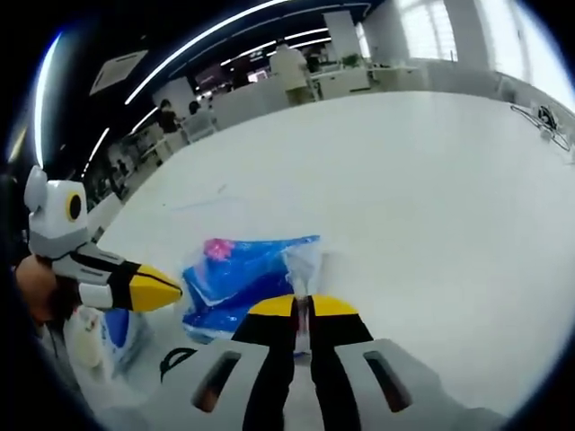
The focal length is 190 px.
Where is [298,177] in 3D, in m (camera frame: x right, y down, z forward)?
(0.002, -0.050, 0.284)

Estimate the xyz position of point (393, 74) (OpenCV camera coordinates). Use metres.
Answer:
(1.447, -2.045, 2.026)

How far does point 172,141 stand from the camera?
111.51 inches

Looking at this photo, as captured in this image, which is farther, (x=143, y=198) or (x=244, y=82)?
(x=244, y=82)

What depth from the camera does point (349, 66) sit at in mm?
2415

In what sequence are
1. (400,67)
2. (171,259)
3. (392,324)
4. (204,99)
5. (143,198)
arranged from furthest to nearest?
(204,99) > (400,67) > (143,198) > (171,259) > (392,324)

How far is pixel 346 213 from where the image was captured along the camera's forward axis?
7.96 inches

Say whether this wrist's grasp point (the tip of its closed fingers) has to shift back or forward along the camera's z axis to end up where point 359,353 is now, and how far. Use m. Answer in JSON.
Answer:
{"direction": "back", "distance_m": 0.078}

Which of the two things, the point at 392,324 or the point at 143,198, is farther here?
the point at 143,198

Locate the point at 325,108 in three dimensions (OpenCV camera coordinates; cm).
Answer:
(9.6, -34.5, 57.2)

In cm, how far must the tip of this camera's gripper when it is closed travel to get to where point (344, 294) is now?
3.0

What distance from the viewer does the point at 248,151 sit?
44.7cm

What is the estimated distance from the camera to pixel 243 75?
2.33 m

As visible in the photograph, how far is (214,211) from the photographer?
28.6 centimetres

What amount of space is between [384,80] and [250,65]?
229.1 centimetres

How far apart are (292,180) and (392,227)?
16.4cm

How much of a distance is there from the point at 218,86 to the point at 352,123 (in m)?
3.37

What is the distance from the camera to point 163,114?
8.130 feet

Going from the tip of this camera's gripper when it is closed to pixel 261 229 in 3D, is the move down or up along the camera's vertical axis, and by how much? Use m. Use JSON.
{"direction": "up", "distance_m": 0.033}

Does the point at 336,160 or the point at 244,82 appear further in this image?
the point at 244,82

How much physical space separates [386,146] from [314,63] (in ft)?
13.54

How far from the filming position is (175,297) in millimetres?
126

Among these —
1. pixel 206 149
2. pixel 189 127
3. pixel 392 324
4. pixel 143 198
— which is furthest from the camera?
pixel 189 127

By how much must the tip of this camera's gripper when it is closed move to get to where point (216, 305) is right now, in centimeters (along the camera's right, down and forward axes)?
(-7.9, 2.4, 0.6)

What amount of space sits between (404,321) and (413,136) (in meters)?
0.32

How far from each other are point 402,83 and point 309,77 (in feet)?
4.53

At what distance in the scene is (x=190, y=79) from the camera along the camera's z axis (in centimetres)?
340.3
